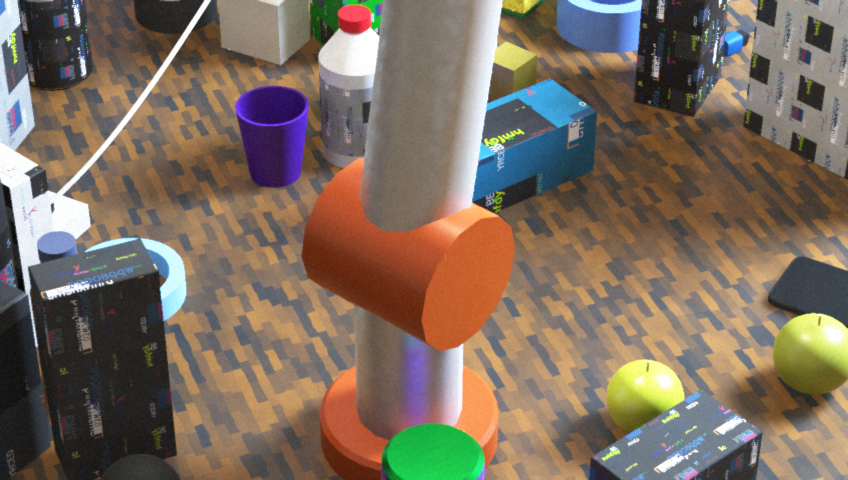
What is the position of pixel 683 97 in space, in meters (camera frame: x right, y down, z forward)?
(0.256, -0.141, 1.968)

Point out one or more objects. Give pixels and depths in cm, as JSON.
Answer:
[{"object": "box", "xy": [104, 357], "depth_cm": 150.0}, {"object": "cube", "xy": [512, 70], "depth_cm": 197.2}]

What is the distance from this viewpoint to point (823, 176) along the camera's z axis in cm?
189.6

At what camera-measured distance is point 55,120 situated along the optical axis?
1.970 m

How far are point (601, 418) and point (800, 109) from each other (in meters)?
0.438

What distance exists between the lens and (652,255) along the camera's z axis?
1797 millimetres

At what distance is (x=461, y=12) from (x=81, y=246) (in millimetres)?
587

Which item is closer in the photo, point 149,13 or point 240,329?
point 240,329

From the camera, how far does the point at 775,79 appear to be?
1903 mm

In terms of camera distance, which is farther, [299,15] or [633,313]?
[299,15]

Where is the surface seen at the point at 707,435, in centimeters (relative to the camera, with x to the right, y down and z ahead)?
(21.5, 14.8, 151.4)

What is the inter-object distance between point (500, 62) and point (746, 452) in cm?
60.1

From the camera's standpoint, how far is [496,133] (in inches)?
72.07

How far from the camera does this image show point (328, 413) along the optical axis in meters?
1.576

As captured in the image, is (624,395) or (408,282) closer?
(408,282)

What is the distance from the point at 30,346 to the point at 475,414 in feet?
1.147

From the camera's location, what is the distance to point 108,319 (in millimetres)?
1481

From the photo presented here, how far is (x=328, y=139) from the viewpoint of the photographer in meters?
1.898
